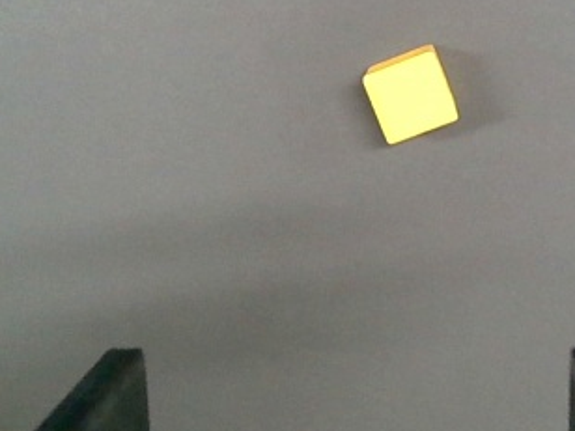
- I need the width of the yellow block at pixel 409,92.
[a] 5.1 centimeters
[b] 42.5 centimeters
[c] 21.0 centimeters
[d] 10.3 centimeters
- [a]
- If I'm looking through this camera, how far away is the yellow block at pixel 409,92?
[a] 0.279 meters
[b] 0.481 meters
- [b]
